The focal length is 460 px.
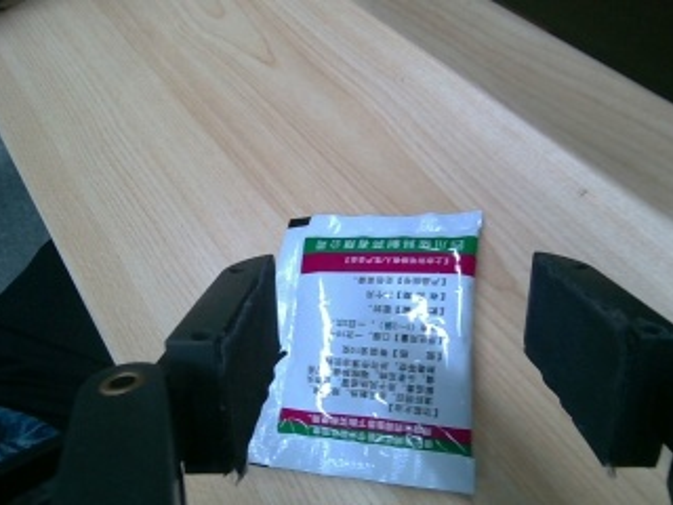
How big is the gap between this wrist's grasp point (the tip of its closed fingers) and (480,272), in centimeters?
4.2

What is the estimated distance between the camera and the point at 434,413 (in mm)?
129

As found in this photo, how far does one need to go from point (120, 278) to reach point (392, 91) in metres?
0.131

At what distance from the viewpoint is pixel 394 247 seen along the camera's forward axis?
150 millimetres

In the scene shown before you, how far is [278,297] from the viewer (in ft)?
0.520

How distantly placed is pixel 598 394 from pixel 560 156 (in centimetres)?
9.8

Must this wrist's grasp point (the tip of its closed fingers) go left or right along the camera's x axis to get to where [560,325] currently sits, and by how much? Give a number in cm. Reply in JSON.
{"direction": "right", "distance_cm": 2.6}

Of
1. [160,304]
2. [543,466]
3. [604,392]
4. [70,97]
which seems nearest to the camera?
[604,392]

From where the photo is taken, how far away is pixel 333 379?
0.140 meters

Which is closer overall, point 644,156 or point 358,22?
point 644,156

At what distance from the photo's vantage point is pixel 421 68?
17.7cm

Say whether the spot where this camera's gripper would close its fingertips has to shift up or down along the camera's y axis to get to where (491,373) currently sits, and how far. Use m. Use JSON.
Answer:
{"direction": "down", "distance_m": 0.029}

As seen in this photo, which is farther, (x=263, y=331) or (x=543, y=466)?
(x=543, y=466)

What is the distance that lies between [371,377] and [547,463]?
53mm

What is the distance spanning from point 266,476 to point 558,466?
8.5cm

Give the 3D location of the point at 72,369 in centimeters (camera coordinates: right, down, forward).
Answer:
(-15.9, 7.1, 28.5)

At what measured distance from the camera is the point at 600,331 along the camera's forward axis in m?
0.071

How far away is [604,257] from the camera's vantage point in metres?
0.131

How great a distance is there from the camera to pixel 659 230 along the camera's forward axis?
128 millimetres

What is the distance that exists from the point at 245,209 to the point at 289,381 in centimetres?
7.1

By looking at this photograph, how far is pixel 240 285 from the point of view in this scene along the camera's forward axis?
8.7 centimetres

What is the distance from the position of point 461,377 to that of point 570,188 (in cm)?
7.0

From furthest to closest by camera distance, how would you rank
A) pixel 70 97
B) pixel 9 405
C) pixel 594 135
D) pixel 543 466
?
pixel 9 405, pixel 70 97, pixel 594 135, pixel 543 466

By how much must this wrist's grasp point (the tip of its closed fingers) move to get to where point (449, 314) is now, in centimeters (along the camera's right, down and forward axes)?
(1.8, 1.2, 2.5)

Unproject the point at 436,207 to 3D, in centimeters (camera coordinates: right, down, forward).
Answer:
(3.4, -1.5, 15.4)

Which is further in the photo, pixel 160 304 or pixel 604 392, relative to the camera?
pixel 160 304

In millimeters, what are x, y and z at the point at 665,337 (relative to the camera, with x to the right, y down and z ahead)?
(47, 12, 63)
